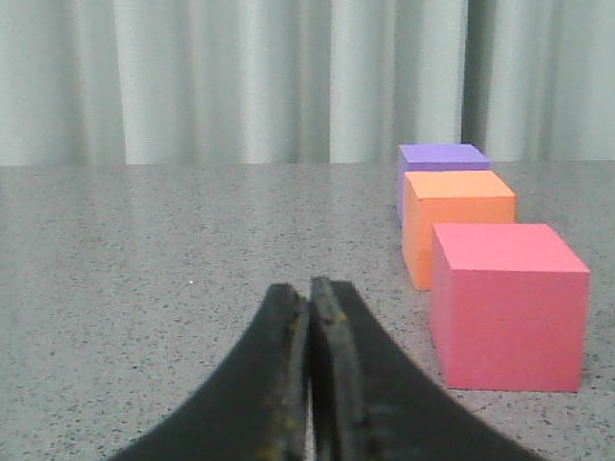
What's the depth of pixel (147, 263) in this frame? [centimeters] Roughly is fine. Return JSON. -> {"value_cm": 45}
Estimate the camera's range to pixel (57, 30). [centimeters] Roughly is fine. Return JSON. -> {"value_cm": 70}
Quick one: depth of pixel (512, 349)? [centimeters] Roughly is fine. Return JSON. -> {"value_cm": 30}
